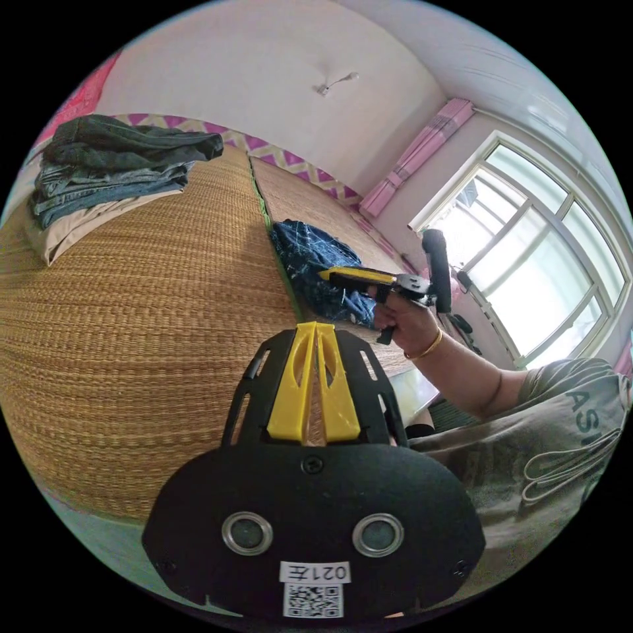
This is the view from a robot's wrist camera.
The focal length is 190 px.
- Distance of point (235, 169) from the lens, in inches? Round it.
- The depth is 31 inches.
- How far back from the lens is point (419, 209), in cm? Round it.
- 185 centimetres, roughly.
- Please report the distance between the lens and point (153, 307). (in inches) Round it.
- About 8 inches from the camera.
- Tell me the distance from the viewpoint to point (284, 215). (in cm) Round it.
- The camera is 68 centimetres from point (284, 215).
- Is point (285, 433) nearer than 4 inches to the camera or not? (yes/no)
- Yes
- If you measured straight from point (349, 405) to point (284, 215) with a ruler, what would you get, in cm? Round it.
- 78 centimetres or so.
